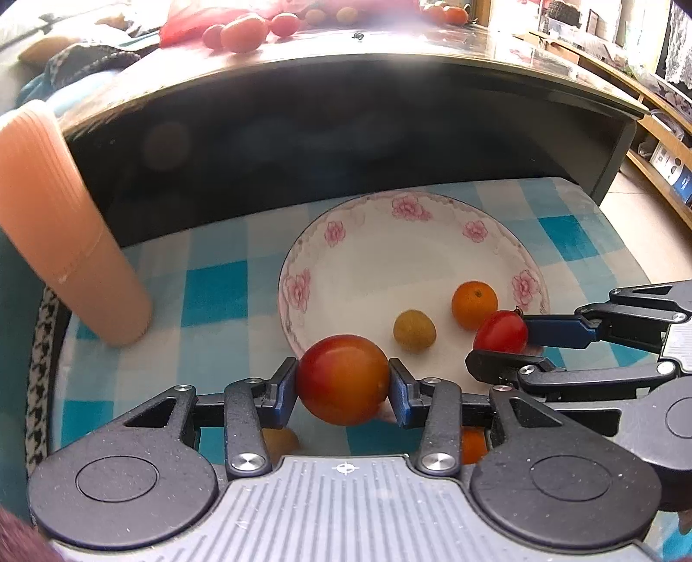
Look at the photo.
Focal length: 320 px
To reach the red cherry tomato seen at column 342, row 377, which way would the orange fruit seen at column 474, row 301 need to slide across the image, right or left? Left
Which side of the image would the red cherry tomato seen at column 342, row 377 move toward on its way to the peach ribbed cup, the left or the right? Left
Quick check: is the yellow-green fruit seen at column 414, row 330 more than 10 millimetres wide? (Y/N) Y
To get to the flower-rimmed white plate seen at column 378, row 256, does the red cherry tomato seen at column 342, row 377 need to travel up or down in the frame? Up
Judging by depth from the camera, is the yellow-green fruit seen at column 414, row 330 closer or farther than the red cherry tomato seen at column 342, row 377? Farther
